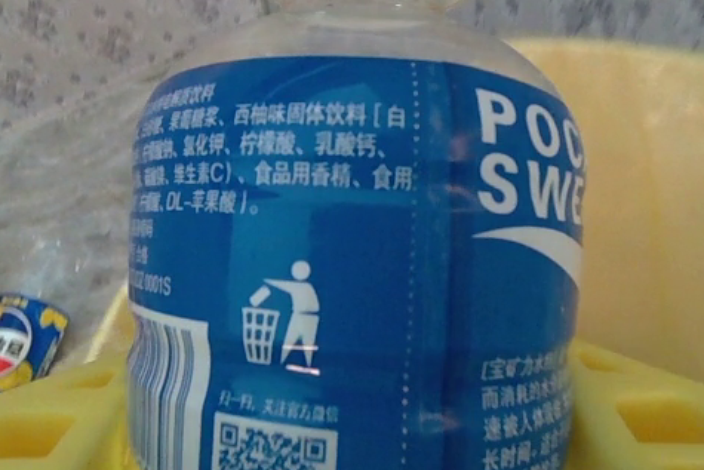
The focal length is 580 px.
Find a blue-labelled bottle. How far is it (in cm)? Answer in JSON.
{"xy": [344, 243], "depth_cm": 5.9}
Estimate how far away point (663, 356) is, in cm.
25.3
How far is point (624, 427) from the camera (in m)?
0.063
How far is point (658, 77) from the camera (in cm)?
19.7
